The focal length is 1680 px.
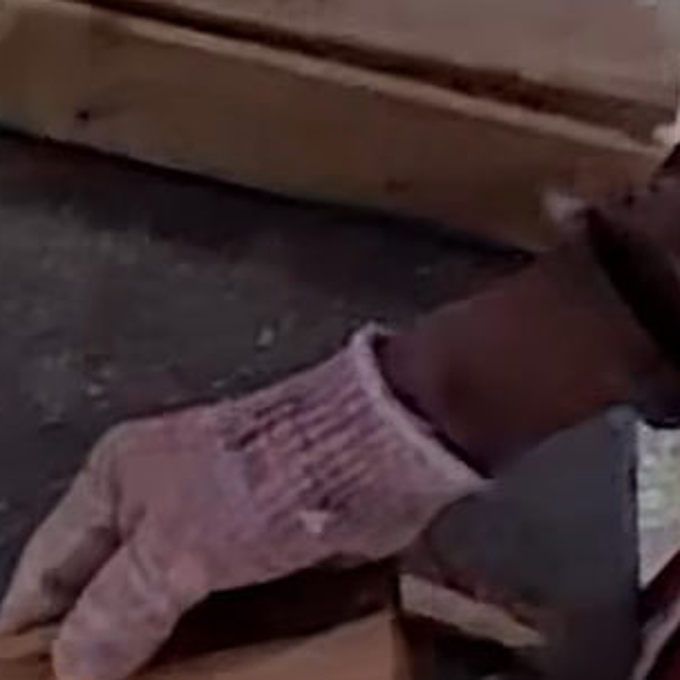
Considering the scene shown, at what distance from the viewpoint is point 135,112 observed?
775mm

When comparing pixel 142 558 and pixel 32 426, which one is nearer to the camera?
pixel 142 558

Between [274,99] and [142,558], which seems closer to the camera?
[142,558]

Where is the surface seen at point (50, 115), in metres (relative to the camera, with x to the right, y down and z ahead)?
(-0.135, -0.105, 0.783)

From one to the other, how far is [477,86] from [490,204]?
0.053m

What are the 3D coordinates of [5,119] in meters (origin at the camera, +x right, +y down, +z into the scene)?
(-0.157, -0.104, 0.790)

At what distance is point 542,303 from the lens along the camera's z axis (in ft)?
1.579

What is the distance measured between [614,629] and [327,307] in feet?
0.626

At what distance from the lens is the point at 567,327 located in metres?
0.481

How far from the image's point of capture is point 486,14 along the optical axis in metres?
0.765

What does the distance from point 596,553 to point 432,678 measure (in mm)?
94

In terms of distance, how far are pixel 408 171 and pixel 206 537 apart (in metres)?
0.323

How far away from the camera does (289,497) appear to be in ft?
1.597

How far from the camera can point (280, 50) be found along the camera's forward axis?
758 mm

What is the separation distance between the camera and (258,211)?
2.611 ft

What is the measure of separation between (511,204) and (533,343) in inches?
11.58

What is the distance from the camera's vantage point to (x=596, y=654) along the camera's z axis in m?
0.731

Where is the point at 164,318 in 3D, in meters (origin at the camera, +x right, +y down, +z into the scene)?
(-0.080, -0.010, 0.767)

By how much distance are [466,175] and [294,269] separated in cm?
8.8

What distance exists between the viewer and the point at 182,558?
49.3 centimetres
